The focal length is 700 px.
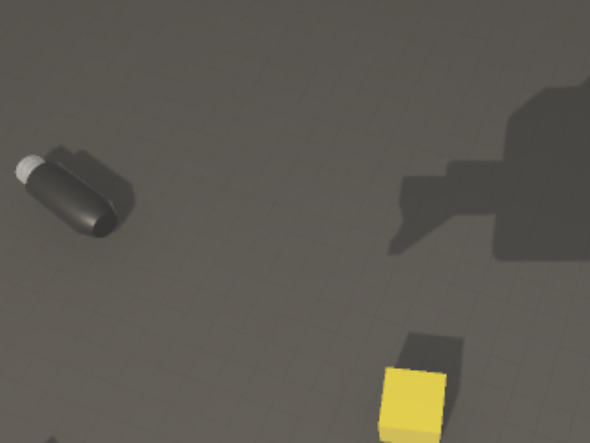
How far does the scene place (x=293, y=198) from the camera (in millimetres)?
347

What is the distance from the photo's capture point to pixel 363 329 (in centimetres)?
30.5

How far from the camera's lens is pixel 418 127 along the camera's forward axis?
0.36m

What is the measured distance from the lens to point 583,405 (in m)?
0.27

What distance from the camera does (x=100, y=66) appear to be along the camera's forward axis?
40.9 cm

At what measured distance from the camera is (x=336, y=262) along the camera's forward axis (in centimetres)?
32.5

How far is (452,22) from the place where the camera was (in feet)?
1.29

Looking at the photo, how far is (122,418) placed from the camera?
0.985 ft
